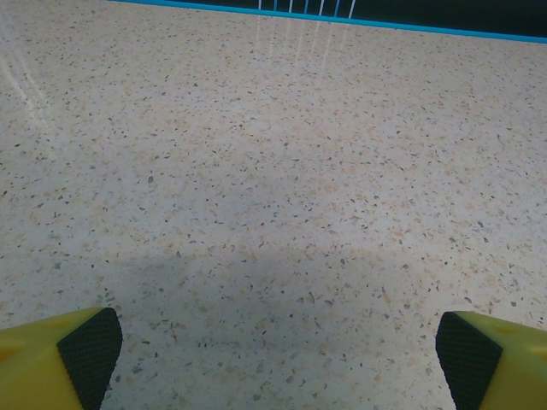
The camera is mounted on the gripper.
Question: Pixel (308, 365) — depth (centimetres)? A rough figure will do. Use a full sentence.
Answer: The distance between the lens and pixel (308, 365) is 15 cm.

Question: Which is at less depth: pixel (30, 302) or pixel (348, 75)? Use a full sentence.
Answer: In the depth comparison of pixel (30, 302) and pixel (348, 75), the closer one is pixel (30, 302).

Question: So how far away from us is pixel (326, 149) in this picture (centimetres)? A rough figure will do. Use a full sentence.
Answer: In camera coordinates, pixel (326, 149) has a depth of 24 cm.

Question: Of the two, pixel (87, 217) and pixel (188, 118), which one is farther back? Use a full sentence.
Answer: Ranking pixel (87, 217) and pixel (188, 118) by depth, the farther comes out as pixel (188, 118).

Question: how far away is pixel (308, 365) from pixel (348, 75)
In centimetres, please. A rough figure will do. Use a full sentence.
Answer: Measured point to point, pixel (348, 75) and pixel (308, 365) are 25 cm apart.

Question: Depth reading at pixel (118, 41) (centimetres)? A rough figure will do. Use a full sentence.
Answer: Pixel (118, 41) appears at a camera distance of 31 cm.

